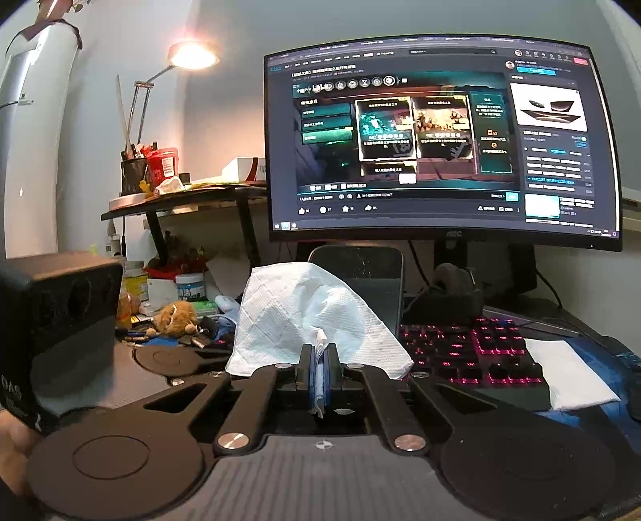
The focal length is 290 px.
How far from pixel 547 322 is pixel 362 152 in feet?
1.31

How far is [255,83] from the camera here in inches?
24.16

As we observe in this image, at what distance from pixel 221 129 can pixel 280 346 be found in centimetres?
69.7

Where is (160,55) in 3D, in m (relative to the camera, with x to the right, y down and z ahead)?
(-0.510, -0.736, 0.639)

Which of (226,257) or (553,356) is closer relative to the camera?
(553,356)

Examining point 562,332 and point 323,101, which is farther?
point 323,101

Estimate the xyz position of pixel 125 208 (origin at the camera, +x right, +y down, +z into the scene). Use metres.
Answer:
(-0.382, -0.151, 0.484)

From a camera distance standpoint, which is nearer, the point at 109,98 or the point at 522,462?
the point at 522,462

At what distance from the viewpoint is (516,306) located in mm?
451

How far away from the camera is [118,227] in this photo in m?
0.59

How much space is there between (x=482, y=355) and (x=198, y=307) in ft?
1.43

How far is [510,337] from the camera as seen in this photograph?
27.7 cm

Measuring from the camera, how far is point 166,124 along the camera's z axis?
684 millimetres

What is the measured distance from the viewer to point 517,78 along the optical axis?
0.996 feet

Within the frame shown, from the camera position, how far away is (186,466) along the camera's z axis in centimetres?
4.4

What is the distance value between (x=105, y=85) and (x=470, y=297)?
1256 mm

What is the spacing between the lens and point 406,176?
0.42 m

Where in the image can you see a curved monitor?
(440, 139)

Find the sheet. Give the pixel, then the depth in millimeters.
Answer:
[312,316], 172 millimeters
